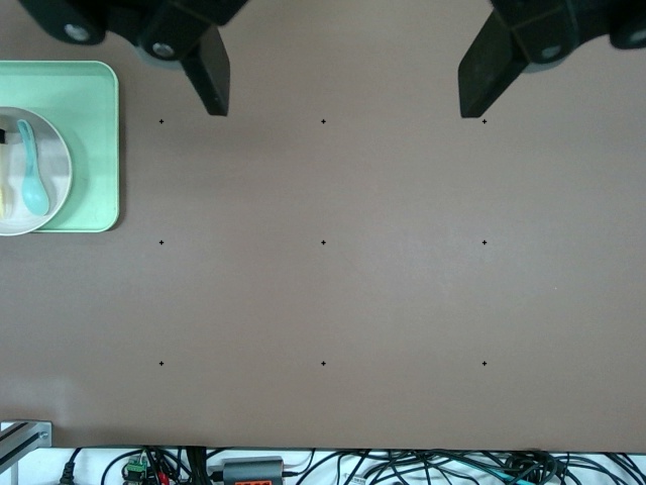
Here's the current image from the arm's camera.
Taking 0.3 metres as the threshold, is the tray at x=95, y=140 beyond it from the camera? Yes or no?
yes

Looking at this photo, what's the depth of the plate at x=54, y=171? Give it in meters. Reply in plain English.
The plate at x=54, y=171 sits 0.610 metres from the camera.

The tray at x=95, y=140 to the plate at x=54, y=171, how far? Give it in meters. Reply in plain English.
The tray at x=95, y=140 and the plate at x=54, y=171 sit about 0.080 metres from each other.

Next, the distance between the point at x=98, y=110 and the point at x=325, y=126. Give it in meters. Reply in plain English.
Going straight from the point at x=98, y=110 to the point at x=325, y=126 covers 0.360 metres.

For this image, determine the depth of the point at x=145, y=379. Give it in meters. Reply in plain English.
From the lens, the point at x=145, y=379 is about 0.634 metres away.

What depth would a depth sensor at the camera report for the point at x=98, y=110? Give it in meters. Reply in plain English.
The distance between the lens and the point at x=98, y=110 is 0.613 metres.

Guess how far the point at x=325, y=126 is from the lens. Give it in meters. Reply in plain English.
From the look of it, the point at x=325, y=126 is 0.615 metres from the camera.

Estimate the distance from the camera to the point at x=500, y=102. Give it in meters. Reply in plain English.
The z-distance from the camera to the point at x=500, y=102 is 0.613 metres.

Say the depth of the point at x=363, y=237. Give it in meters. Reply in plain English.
The point at x=363, y=237 sits 0.623 metres from the camera.

